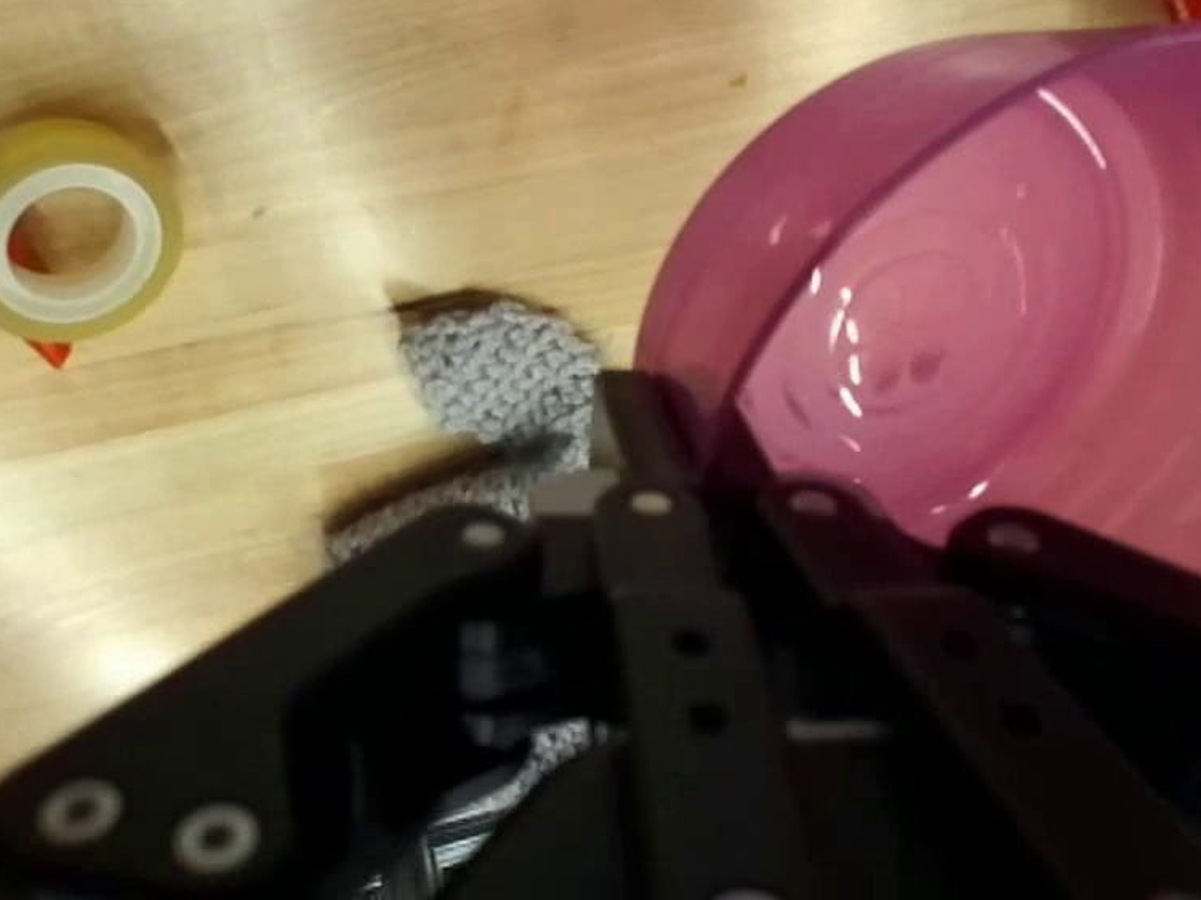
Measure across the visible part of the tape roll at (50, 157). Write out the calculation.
True size ≈ 4.6 cm
Opposite edges: (22, 125), (102, 333)
Size in the image = sqrt((102 - 22)^2 + (333 - 125)^2) = 223 px
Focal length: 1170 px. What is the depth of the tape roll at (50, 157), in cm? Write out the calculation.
Distance from the camera = focal length * true size / size in the image = 1170 * 4.6 / 223 = 24.1 cm
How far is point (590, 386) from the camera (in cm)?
30.7
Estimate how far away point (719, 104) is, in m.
0.27
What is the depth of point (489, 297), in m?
0.29
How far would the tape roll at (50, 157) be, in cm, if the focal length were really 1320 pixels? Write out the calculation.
Distance from the camera = focal length * true size / size in the image = 1320 * 4.6 / 223 = 27.2 cm
